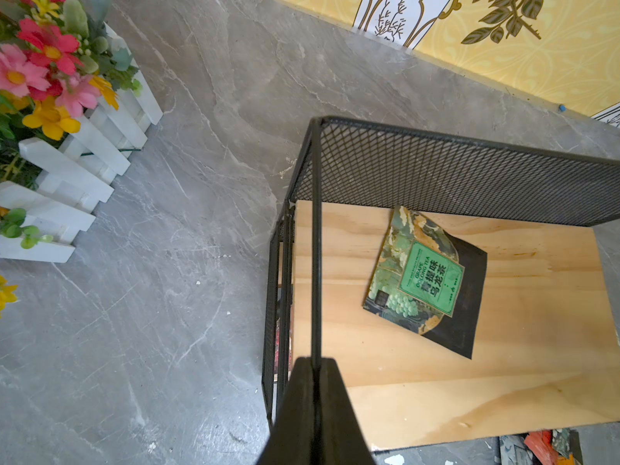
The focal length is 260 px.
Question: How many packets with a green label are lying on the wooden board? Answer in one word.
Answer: One.

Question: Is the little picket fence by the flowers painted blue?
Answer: No, it's white.

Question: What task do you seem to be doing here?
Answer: I seem to be picking up or placing a packet on a wooden shelf with a black mesh frame.

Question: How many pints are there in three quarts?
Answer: There are six pints in three quarts.

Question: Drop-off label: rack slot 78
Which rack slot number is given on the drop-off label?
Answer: The drop-off label gives rack slot 78.

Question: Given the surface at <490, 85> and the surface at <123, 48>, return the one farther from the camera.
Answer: The surface at <490, 85>

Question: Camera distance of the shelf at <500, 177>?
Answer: 6 inches

